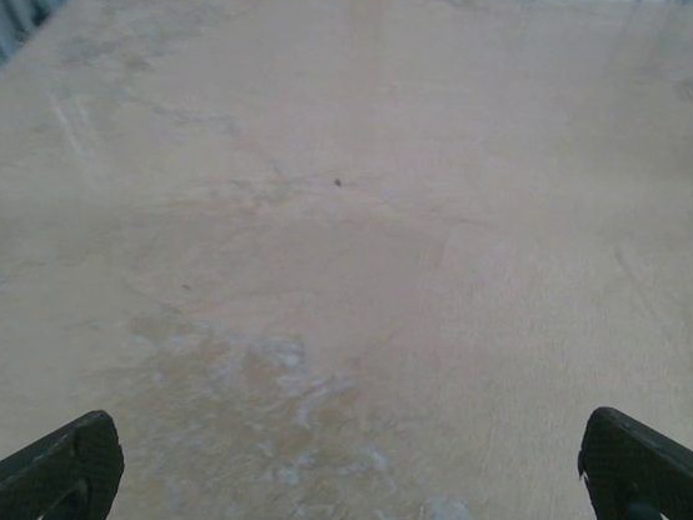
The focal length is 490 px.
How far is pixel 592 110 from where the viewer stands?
299 millimetres

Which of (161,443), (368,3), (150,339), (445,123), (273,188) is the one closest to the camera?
(161,443)

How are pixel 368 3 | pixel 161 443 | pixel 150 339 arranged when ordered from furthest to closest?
1. pixel 368 3
2. pixel 150 339
3. pixel 161 443

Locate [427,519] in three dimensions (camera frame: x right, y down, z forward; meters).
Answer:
(0.025, 0.081, 0.151)

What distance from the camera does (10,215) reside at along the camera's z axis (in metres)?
0.235

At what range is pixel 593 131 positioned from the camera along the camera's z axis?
0.286 metres

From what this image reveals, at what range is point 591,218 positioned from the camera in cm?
23.9

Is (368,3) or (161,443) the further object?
(368,3)

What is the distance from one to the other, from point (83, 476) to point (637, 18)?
0.468 metres

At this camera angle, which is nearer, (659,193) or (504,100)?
(659,193)

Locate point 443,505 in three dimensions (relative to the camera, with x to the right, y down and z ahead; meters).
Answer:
(0.031, 0.078, 0.153)

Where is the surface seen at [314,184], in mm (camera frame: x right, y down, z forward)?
(-16, -39, 252)

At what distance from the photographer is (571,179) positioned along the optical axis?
0.845 feet

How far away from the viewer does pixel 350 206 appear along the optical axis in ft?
0.793

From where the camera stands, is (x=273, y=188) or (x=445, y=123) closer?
(x=273, y=188)

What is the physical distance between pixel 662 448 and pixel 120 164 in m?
0.265

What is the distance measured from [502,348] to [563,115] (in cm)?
17.6

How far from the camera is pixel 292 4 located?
0.392m

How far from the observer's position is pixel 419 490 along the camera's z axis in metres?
0.156

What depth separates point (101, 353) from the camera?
187 millimetres

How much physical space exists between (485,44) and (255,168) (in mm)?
206

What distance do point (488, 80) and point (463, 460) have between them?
25.0 centimetres

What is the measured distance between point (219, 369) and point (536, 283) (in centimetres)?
13.7
